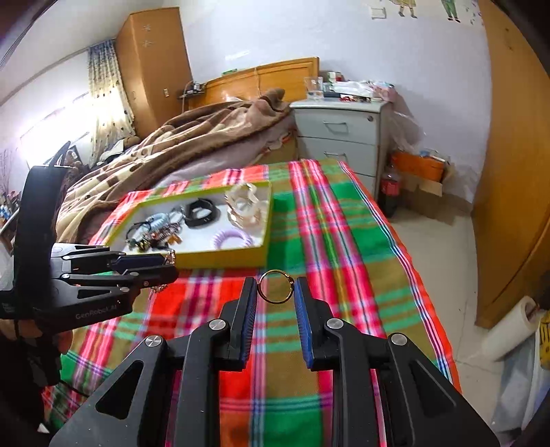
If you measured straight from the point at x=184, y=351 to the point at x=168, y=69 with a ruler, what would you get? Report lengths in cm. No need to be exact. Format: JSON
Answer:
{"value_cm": 241}
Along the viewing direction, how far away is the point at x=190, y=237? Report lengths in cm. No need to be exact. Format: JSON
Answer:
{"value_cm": 30}
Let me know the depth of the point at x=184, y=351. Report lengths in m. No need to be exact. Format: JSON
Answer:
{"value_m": 0.07}
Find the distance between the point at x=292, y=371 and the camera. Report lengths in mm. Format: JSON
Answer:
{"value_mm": 147}
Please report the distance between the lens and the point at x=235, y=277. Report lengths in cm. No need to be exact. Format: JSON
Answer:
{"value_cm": 23}
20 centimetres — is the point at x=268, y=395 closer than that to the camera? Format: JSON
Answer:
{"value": true}
